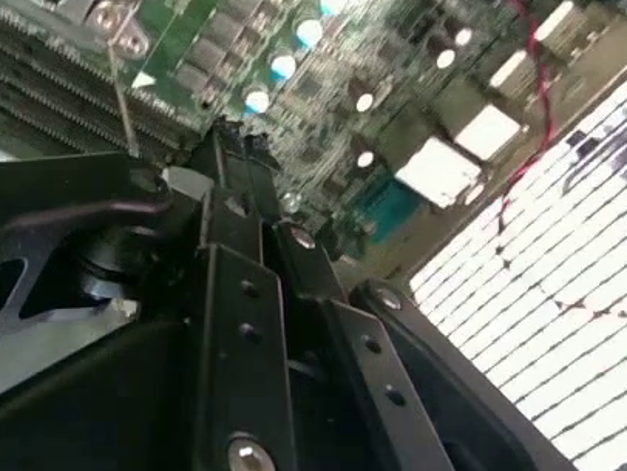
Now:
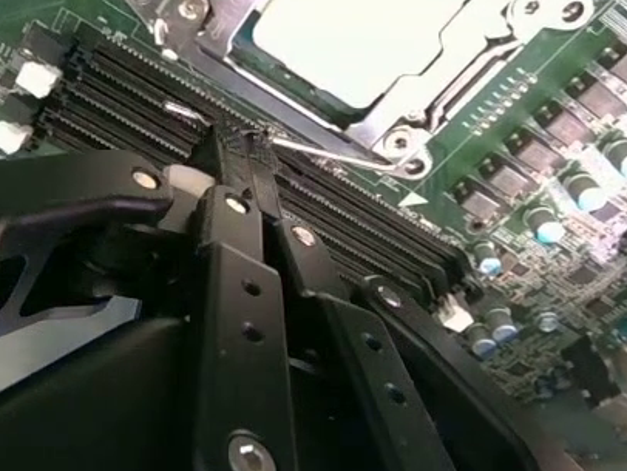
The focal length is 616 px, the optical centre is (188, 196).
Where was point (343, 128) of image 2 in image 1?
[55, 6]
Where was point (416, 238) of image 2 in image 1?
[156, 121]
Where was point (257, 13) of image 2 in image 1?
out of view
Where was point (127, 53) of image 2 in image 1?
out of view
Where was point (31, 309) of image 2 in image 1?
on the gripper
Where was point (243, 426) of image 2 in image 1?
on the gripper
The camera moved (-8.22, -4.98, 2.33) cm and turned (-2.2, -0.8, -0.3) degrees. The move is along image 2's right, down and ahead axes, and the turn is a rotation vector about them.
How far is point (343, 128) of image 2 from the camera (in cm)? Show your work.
Same point in image 1: (55, 6)
Lens distortion: small
Corrected for the turn = (55, 6) rotated by (2.2, 0.8, 0.3) degrees = (63, -20)
Parallax in x = 63 − 343 = -280 px
Pixels from centre = 63 − 188 = -125 px
Depth = (focal length × move right − pixels from centre × move ahead) ÷ parallax = (616 × (-8.22) − (-125) × 2.33) ÷ (-280) = (-5063.52 − (-291.25)) ÷ (-280) = -4772.27 ÷ (-280) = 17.0 cm
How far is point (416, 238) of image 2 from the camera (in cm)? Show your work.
Same point in image 1: (156, 121)
Lens distortion: small
Corrected for the turn = (156, 121) rotated by (2.2, 0.8, 0.3) degrees = (165, 97)
Parallax in x = 165 − 416 = -251 px
Pixels from centre = 165 − 188 = -23 px
Depth = (focal length × move right − pixels from centre × move ahead) ÷ parallax = (616 × (-8.22) − (-23) × 2.33) ÷ (-251) = (-5063.52 − (-53.59)) ÷ (-251) = -5009.93 ÷ (-251) = 20.0 cm
